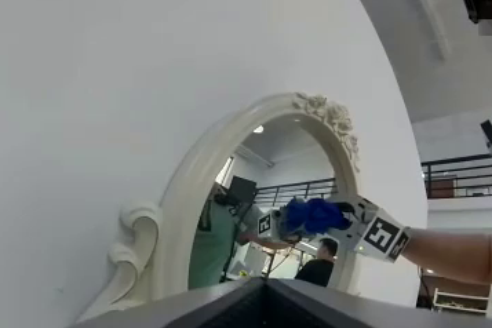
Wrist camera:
> From this photo, how wide is the blue cloth?
Around 7.7 cm.
> In this picture, how far from the camera is the blue cloth?
Around 44.3 cm.
